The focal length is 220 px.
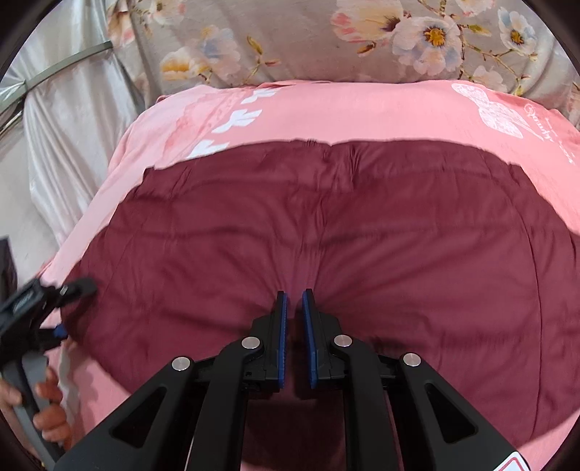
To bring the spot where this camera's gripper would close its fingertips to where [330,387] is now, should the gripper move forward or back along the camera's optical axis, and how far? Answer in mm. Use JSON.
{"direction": "back", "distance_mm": 64}

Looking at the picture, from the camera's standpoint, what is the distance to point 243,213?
171mm

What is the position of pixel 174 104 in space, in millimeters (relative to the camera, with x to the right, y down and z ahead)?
(-336, -398, 490)

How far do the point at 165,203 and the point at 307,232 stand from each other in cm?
16.0

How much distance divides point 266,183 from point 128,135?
64.8 cm

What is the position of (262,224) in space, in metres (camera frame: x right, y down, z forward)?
(-0.021, -0.014, 0.160)

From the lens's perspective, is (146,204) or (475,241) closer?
(475,241)

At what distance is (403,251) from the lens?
12.3 centimetres

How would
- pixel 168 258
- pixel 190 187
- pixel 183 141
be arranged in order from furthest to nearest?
1. pixel 183 141
2. pixel 190 187
3. pixel 168 258

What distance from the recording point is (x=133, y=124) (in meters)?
0.51

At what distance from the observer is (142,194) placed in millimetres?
238

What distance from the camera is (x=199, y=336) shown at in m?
0.12

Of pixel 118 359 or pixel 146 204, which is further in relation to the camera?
pixel 146 204

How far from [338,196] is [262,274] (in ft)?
0.28

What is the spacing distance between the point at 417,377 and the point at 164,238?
20.0 cm

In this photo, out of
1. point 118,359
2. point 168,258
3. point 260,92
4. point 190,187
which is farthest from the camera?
point 260,92

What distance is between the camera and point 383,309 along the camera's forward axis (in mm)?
108

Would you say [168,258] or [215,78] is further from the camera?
[215,78]

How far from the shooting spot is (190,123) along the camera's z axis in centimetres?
45.4

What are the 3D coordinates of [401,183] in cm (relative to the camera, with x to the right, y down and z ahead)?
(8.6, -4.7, 15.7)

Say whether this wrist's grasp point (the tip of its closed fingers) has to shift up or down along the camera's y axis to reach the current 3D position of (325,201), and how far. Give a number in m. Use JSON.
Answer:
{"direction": "up", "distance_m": 0.069}

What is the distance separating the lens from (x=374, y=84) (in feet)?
1.40

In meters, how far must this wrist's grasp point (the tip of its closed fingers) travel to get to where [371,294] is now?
0.05

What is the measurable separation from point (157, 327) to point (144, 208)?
0.15 m

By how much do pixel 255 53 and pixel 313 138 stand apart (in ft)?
1.35

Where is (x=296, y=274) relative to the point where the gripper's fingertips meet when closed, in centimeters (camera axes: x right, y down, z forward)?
(0.2, -1.8, 0.8)

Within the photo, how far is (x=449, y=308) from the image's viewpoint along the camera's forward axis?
0.10 meters
